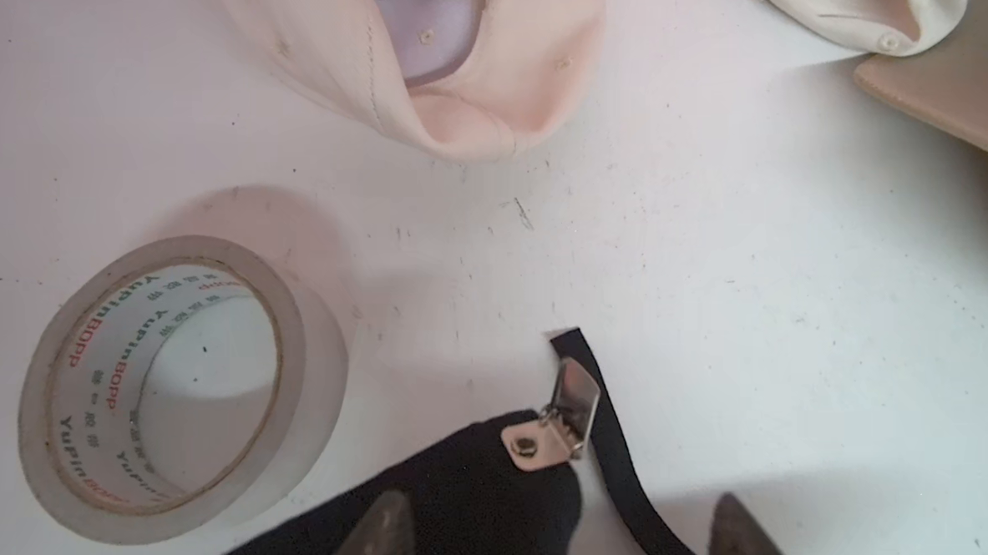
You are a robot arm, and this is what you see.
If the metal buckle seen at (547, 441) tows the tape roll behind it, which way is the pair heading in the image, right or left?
Right.
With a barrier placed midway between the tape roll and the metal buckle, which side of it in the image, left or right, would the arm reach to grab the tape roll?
Left.
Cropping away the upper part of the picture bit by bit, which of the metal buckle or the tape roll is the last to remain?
The metal buckle.
